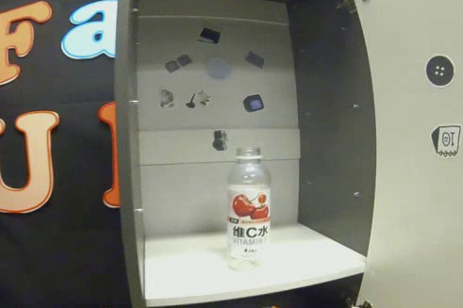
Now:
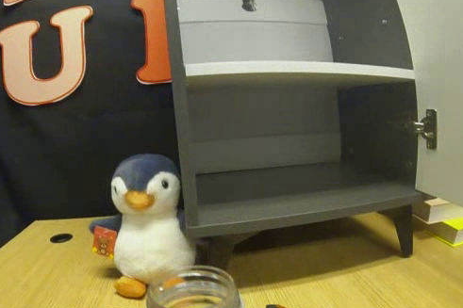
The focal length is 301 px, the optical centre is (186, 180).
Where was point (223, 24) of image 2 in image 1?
[190, 165]
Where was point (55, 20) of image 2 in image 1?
[20, 123]
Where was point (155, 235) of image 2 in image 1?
out of view
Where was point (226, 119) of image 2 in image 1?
hidden
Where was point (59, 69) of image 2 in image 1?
[27, 180]
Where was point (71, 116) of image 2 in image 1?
[40, 226]
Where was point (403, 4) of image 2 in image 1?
[380, 192]
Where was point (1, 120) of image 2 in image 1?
out of view
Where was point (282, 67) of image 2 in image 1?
[233, 296]
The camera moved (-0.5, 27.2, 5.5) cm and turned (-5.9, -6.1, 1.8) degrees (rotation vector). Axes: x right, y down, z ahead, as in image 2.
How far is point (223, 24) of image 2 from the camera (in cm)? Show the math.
In image 1: (190, 165)
Lens distortion: too large to triangulate
Estimated depth ~ 54.9 cm
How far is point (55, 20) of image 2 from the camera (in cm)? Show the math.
In image 1: (20, 123)
Lens distortion: too large to triangulate
Estimated depth ~ 68.7 cm
